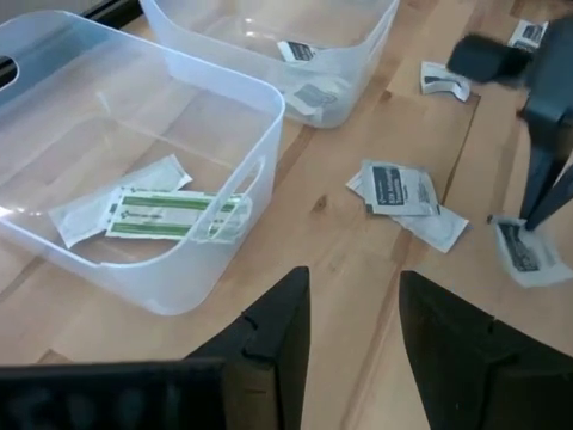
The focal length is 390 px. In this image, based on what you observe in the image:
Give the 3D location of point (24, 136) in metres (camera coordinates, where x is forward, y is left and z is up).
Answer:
(0.321, 0.203, 0.061)

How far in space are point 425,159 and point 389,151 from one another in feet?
0.100

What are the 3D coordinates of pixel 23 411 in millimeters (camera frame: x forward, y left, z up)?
(39, 25, -19)

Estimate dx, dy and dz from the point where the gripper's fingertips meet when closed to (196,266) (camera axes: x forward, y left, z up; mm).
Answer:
(100, 68, -7)

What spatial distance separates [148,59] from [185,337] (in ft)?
0.907

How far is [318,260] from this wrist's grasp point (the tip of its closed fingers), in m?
0.151

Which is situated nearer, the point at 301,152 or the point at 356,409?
the point at 356,409

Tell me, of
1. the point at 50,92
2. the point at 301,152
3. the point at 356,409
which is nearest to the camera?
the point at 356,409

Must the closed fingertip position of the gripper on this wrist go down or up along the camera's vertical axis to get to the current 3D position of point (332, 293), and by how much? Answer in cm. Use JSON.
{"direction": "down", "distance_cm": 3.0}

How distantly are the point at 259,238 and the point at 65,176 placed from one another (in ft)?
0.501

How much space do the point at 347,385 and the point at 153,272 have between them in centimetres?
12.2

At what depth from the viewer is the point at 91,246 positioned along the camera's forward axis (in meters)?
0.260

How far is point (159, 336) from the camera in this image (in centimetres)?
23.1

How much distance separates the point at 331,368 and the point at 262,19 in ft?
1.210

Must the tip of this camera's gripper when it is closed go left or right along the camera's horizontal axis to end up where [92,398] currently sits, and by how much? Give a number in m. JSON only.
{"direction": "left", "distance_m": 0.039}

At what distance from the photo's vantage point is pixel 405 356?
22.2cm

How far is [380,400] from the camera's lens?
209 millimetres

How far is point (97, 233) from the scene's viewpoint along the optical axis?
261 mm

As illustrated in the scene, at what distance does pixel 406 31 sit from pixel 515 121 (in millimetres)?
165

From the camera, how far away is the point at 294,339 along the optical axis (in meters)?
0.075

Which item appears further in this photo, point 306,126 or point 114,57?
point 114,57

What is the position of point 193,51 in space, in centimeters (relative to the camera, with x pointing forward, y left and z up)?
(33.1, 7.6, 13.6)

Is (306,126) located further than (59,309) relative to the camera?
Yes

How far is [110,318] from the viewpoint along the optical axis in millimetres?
237

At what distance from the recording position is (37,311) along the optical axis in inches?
9.45

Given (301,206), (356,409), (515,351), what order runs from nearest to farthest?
1. (515,351)
2. (356,409)
3. (301,206)

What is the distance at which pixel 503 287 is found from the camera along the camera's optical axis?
9.72 inches
